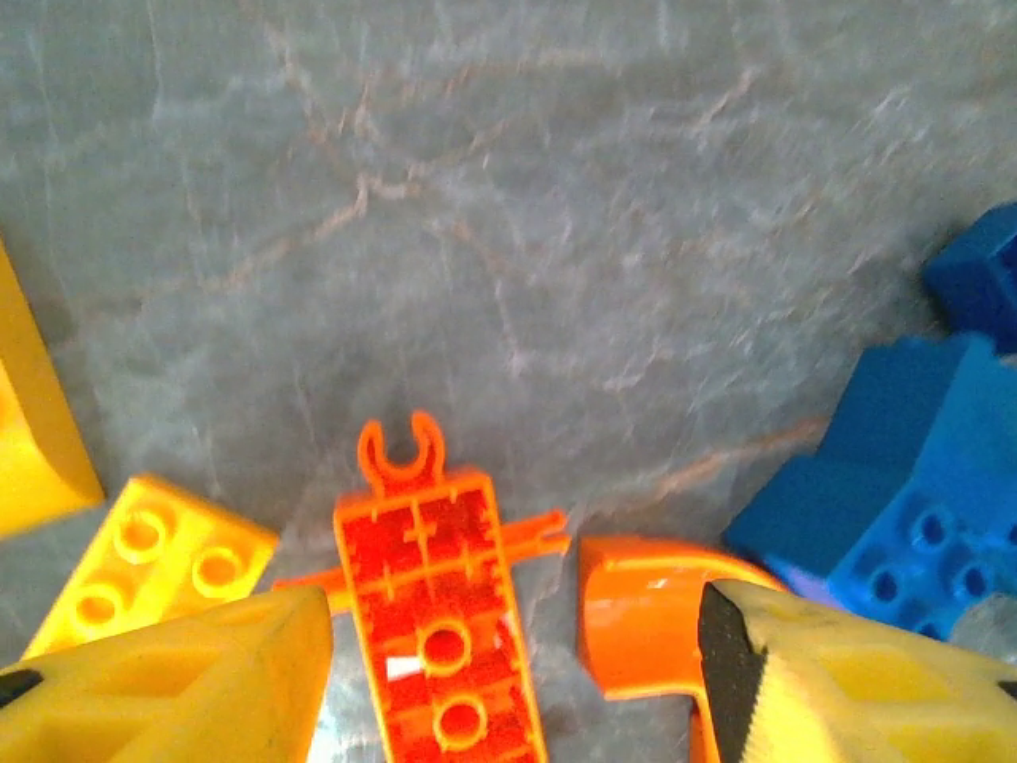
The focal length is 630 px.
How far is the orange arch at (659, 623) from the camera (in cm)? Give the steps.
Real size ≈ 3.7 cm
Edge pixels: (631, 698), (690, 543)
Apparent size = √((690 - 631)² + (698 - 543)²) = 166 px
Depth = focal length · real size / apparent size = 630 · 3.7 / 166 = 14.0 cm
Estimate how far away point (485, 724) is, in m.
0.126
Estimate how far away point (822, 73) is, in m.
0.171
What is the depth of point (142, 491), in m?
0.124
